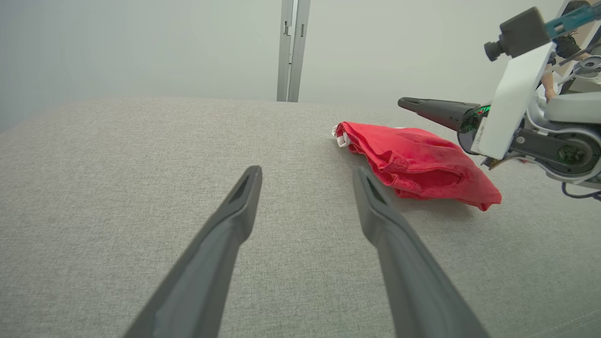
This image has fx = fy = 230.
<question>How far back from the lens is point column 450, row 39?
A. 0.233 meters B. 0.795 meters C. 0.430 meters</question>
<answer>B. 0.795 meters</answer>
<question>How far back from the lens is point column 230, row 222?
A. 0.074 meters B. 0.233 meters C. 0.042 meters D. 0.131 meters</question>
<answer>A. 0.074 meters</answer>
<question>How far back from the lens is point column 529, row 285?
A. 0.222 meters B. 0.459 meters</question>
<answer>A. 0.222 meters</answer>
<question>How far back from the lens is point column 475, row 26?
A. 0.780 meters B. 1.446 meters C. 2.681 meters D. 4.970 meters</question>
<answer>A. 0.780 meters</answer>
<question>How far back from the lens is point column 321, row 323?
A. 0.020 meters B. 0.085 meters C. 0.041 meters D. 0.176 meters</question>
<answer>D. 0.176 meters</answer>
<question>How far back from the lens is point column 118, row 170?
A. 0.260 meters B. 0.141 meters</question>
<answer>A. 0.260 meters</answer>
